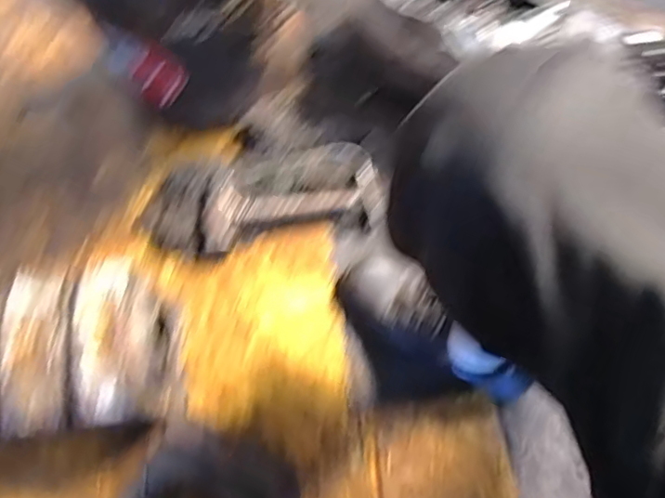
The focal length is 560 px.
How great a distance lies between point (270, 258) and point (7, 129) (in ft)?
1.621

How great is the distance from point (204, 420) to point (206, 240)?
0.802ft

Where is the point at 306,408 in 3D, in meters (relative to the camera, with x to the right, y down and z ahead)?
(-0.034, 0.209, 0.737)

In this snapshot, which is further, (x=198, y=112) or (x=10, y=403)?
(x=198, y=112)

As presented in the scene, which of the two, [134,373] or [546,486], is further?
[546,486]

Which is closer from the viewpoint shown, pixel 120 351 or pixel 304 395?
pixel 120 351

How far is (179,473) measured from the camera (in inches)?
25.74

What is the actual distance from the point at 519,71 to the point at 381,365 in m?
0.527

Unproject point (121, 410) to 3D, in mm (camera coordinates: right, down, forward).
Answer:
(-224, 171, 596)

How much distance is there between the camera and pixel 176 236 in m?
0.815

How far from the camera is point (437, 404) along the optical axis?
0.739m

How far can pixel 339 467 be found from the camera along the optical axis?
71.6 centimetres

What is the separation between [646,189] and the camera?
277 millimetres

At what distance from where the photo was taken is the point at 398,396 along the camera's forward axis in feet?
2.439

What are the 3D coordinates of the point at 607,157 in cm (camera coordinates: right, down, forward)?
(13.7, -4.5, 27.8)

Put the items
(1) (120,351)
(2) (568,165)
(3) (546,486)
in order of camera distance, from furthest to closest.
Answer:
(3) (546,486) > (1) (120,351) > (2) (568,165)

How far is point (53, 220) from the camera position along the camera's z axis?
82.9cm

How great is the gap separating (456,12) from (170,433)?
63.1 cm

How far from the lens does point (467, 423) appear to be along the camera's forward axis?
2.395 feet

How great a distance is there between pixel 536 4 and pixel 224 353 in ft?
2.053

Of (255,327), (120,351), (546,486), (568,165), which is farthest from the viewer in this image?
(255,327)

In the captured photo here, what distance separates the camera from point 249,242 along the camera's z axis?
0.824 m

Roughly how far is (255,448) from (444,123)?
0.545 m
